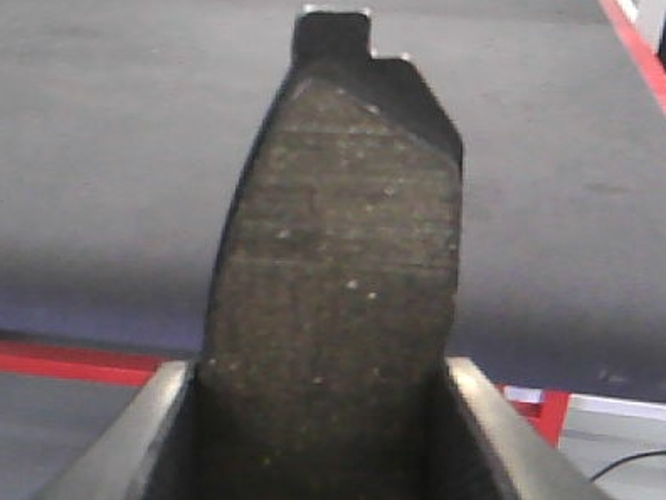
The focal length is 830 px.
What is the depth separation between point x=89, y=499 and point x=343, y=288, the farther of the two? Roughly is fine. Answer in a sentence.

Along the optical axis, point x=343, y=288 is offset behind point x=89, y=499 by 3 centimeters.

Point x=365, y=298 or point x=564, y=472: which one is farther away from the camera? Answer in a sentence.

Given point x=365, y=298 and point x=564, y=472, the farther one from the lens is point x=365, y=298.

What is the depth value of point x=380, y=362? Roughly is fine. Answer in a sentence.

Seen from the camera, point x=380, y=362 lies at a depth of 12 centimeters.

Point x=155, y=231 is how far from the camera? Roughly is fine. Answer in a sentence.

The distance from the camera to point x=155, y=231 is 67 centimeters.

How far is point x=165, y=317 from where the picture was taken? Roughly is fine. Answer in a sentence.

The depth at point x=165, y=317 is 63 centimeters.

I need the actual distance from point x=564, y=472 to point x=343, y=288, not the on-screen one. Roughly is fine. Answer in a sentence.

From point x=564, y=472 to point x=343, y=288 it is 4 centimeters.

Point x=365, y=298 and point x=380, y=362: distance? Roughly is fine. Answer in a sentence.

The real-world distance between point x=365, y=298 and point x=380, y=362 is approximately 1 centimeter.

